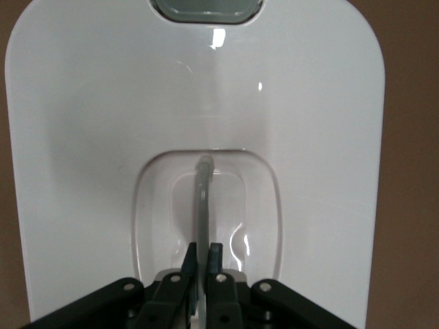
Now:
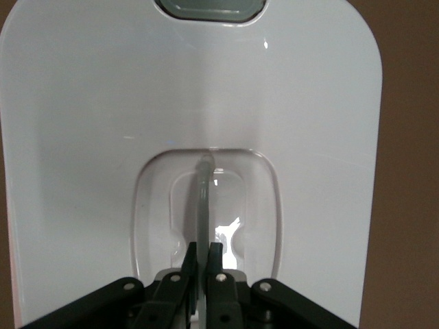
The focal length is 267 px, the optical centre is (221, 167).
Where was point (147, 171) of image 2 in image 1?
moved
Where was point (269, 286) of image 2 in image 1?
on the gripper
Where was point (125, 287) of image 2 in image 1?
on the gripper
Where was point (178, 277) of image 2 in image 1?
on the gripper
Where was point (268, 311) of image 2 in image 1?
on the gripper
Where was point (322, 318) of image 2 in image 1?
on the gripper
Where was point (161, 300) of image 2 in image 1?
on the gripper
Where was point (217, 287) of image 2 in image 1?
on the gripper
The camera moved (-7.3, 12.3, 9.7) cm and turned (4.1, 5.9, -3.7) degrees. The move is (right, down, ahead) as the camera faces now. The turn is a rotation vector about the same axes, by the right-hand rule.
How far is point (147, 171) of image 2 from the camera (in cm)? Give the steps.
Match in image 1: it moved, so can't triangulate
Depth by eye ≈ 15.5 cm
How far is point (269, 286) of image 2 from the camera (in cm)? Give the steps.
Match in image 1: it moves with the camera, so can't triangulate
Depth by eye ≈ 11.0 cm
